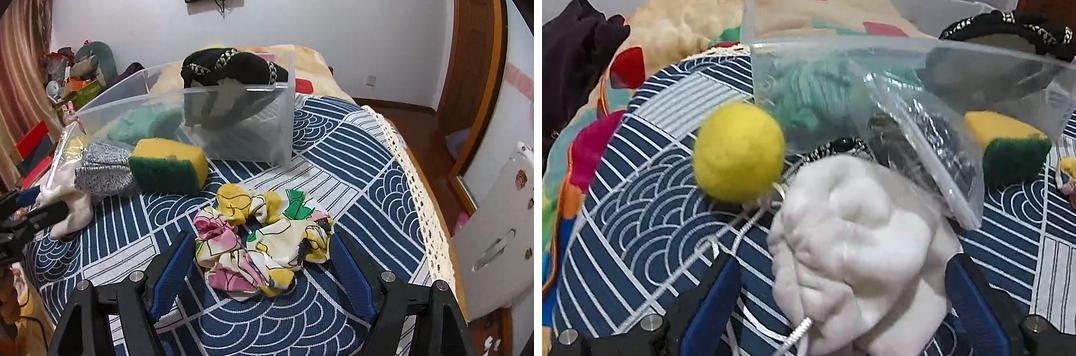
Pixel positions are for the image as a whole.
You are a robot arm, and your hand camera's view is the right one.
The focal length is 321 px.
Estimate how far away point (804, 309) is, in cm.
9.4
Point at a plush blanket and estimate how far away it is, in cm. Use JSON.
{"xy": [697, 10], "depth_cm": 57.7}
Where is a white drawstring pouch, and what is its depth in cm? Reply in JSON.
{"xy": [859, 249], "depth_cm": 9.8}
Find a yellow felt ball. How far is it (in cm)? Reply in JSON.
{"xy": [737, 152], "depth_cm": 13.0}
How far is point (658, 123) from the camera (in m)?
0.198
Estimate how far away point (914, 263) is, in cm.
10.1
